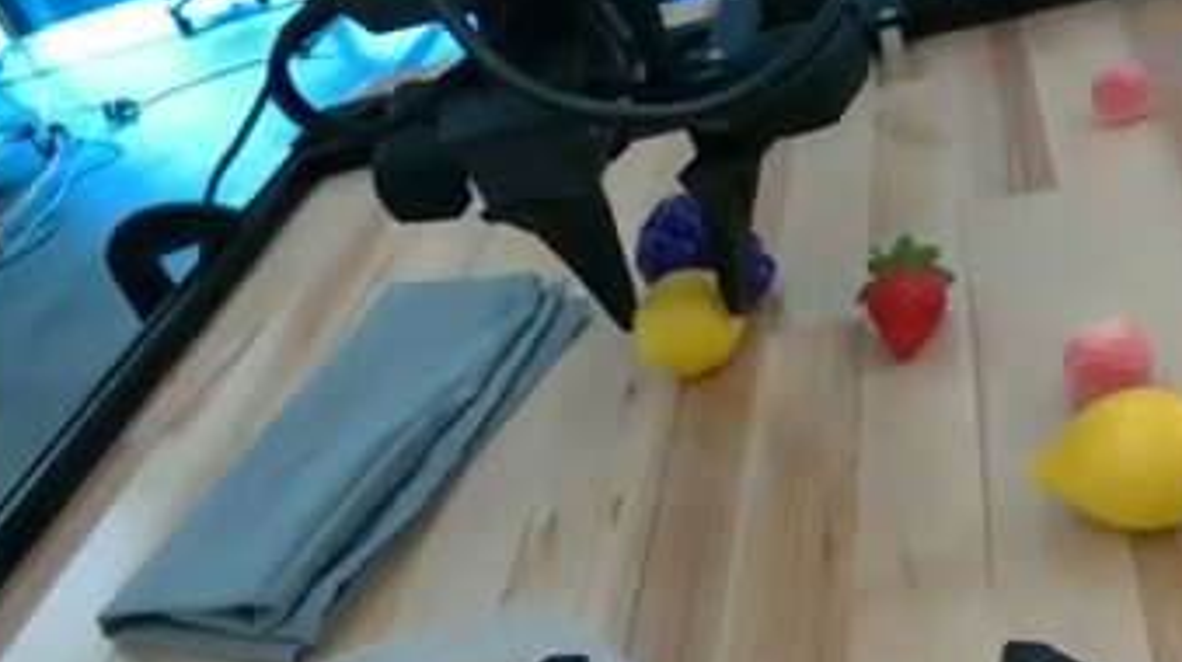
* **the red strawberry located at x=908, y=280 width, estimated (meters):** 0.036
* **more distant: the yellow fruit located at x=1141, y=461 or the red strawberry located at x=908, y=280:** red strawberry
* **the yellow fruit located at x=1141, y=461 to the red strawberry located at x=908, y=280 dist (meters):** 0.144
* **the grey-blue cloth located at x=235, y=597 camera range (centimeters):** 42.4
